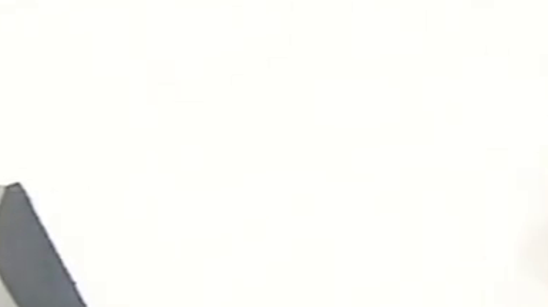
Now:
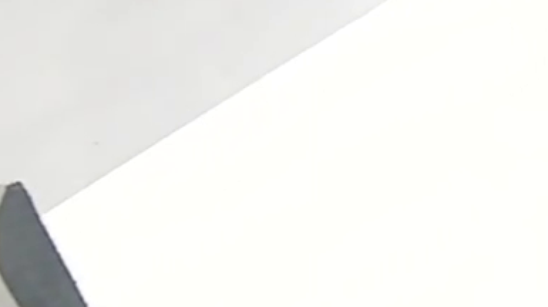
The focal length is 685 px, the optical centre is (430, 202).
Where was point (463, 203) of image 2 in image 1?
[186, 154]
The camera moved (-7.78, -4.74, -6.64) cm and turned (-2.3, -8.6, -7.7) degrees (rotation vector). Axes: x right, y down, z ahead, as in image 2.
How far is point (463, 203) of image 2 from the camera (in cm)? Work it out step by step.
In image 1: (186, 154)
Lens distortion: small
Without the rotation = (186, 154) rotated by (2.3, 8.6, 7.7) degrees = (306, 104)
Shift in x = 306 - 463 = -157 px
Pixels from centre = 306 - 430 = -124 px
Depth = (focal length · move right - pixels from centre · move ahead) / shift = (685 · (-7.78) - (-124) · (-6.64)) / (-157) = (-5329.3 - 823.36) / (-157) = -6152.66 / (-157) = 39.2 cm
